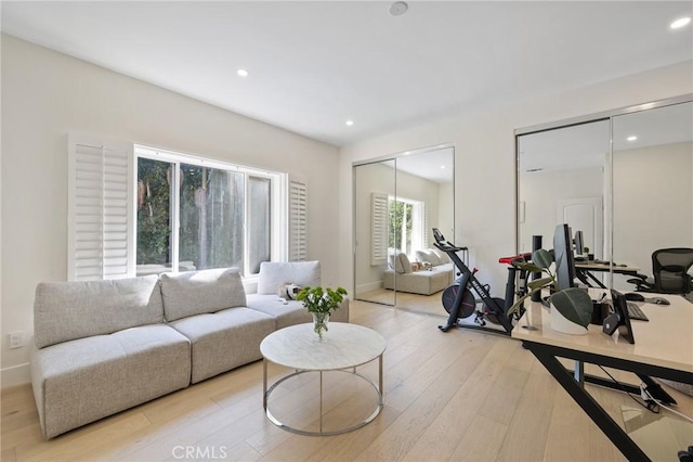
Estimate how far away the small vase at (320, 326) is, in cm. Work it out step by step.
Opposite edges: (320, 312), (320, 341)
Real size ≈ 20.7 cm
Apparent size = 341 − 312 = 29 px
Focal length ≈ 300 px
Distance = focal length × real size / apparent size = 300 × 20.7 / 29 = 214.1 cm
